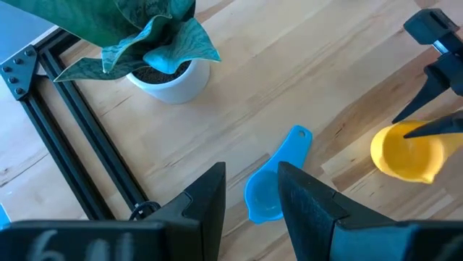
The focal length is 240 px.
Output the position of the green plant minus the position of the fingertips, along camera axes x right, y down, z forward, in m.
(-0.061, -0.078, 0.029)
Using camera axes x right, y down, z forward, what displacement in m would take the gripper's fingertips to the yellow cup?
(0.212, 0.014, 0.180)
